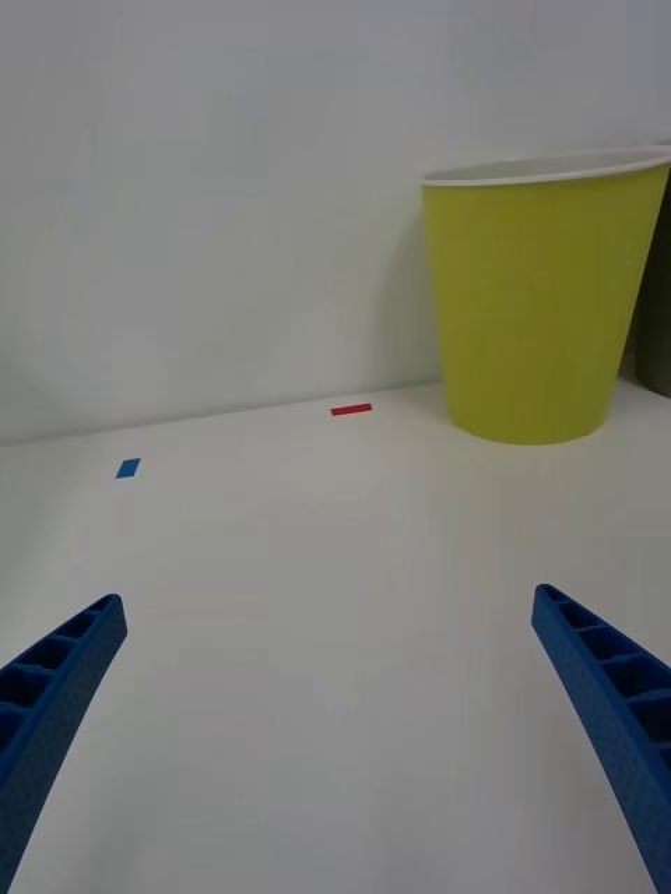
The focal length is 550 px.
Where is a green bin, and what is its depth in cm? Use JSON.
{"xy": [538, 302], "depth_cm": 43.7}
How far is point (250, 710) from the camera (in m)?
0.305
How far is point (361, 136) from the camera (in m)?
0.524
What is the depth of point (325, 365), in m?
0.641
